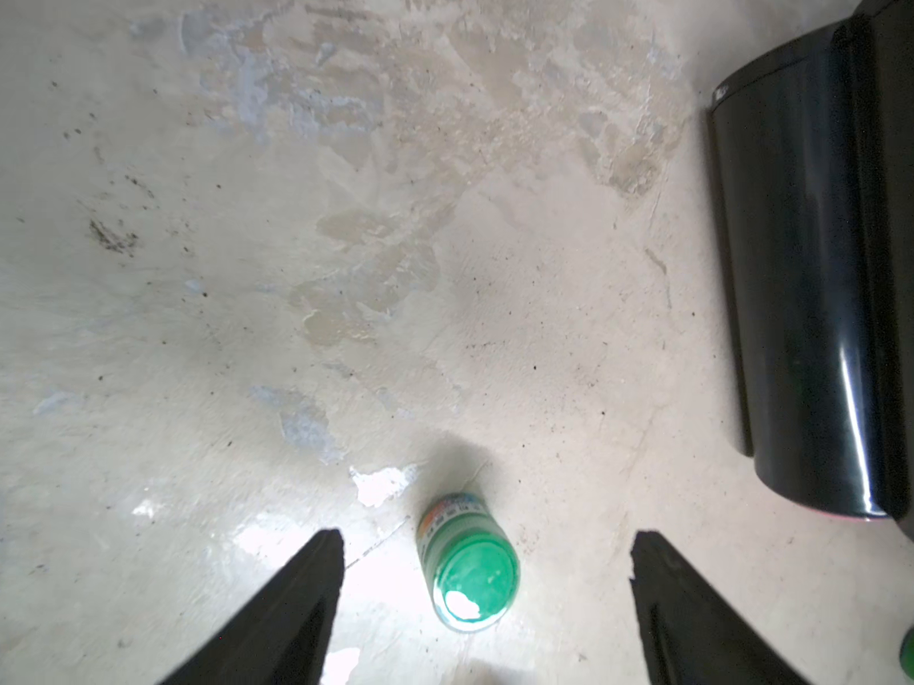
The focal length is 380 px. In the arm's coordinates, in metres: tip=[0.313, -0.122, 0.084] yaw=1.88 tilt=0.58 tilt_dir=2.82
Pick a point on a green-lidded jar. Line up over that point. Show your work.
Green-lidded jar: at (465, 550)
Going straight down, the gripper lands at: (433, 461)
Gap right in the image ≈ 0.004 m
Gap up in the image ≈ -0.019 m
Image right, in the arm's axes = (cos(yaw), sin(yaw)) = (cos(1.88), sin(1.88)) = (-0.304, 0.953)
Image up, in the arm's axes = (-sin(yaw), cos(yaw)) = (-0.953, -0.304)
Move = gap right × image right + gap up × image up = 0.004 × (-0.304, 0.953) + (-0.019) × (-0.953, -0.304) = (0.017, 0.010) m
Goal = tip + move = (0.313, -0.122) + (0.017, 0.010) = (0.330, -0.112) m
Length of the move = √(0.017² + 0.010²) = 0.01972 m
Already lined up (within 0.02 m)? 0.01972 < 0.02, so yes
